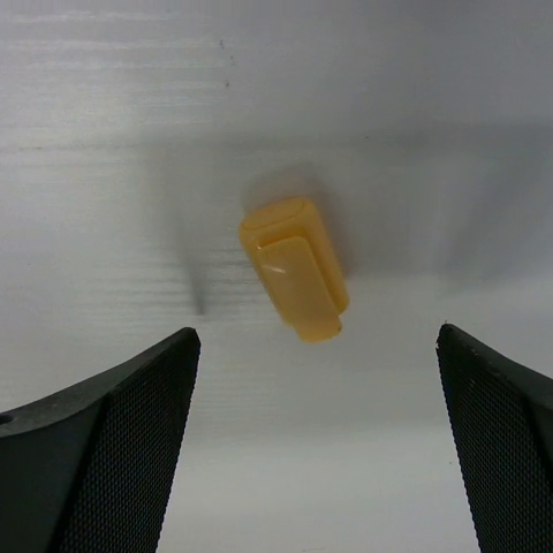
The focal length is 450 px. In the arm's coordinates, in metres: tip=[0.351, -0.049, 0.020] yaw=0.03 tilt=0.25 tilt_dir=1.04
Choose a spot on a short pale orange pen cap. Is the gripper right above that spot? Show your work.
Short pale orange pen cap: pixel (286, 242)
Where the gripper would land: (314, 334)
Offset right in the picture ≈ -0.008 m
Offset up in the picture ≈ 0.039 m
Picture right, in the arm's axes = (cos(yaw), sin(yaw)) = (cos(0.03), sin(0.03)) = (1.000, 0.030)
Picture up, in the arm's axes = (-sin(yaw), cos(yaw)) = (-0.030, 1.000)
Move = offset right · picture right + offset up · picture up = -0.008 · (1.000, 0.030) + 0.039 · (-0.030, 1.000) = (-0.009, 0.039) m
New position = tip + move = (0.351, -0.049) + (-0.009, 0.039) = (0.342, -0.010) m
Length of the move = √((-0.009)² + 0.039²) = 0.040 m
Lined up (within 0.02 m)? 0.040 ≥ 0.02, so no
